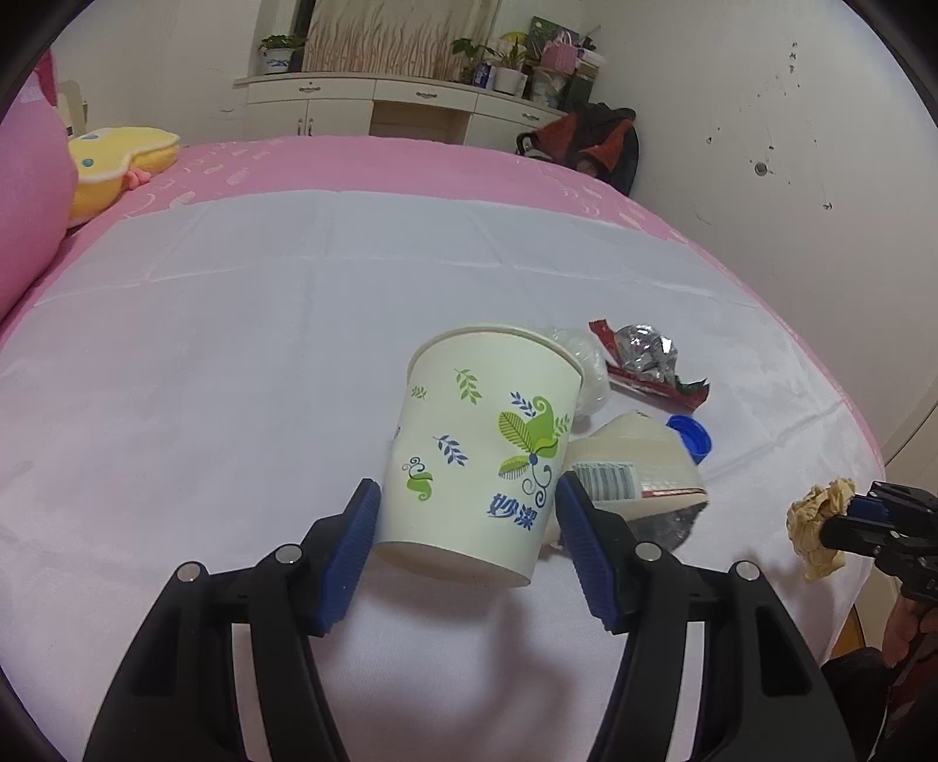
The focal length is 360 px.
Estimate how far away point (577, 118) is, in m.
1.642
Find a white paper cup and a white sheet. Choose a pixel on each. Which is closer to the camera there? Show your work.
White paper cup: at (490, 403), depth ~ 11.4 cm
White sheet: at (187, 390), depth ~ 17.4 cm
Comparison: 11.4 < 17.4
Answer: white paper cup
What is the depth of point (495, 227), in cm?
45.8
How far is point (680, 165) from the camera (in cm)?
134.4
